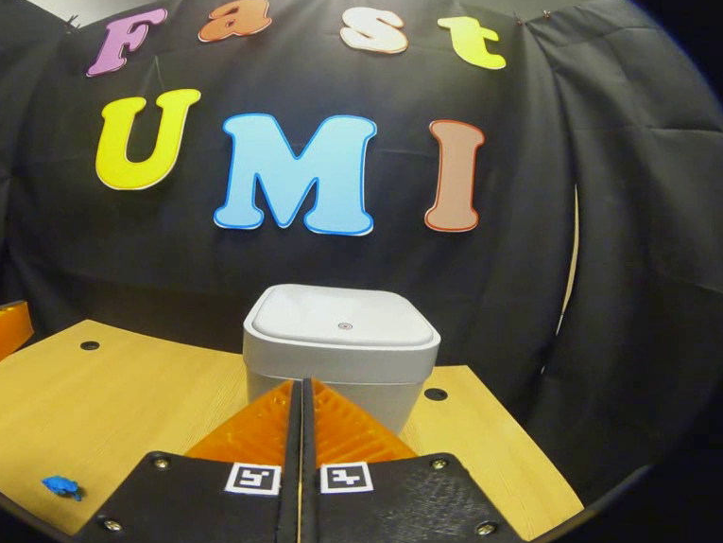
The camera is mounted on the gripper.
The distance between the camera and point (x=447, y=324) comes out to 0.780 meters.
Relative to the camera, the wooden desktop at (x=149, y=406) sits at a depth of 0.390 meters.
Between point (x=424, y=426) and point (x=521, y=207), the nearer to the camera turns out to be point (x=424, y=426).
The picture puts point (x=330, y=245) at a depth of 0.648 meters.
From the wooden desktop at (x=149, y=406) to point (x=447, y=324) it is 0.726 meters.
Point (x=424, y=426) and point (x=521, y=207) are 0.638 meters apart.
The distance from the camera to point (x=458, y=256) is 0.737 meters.
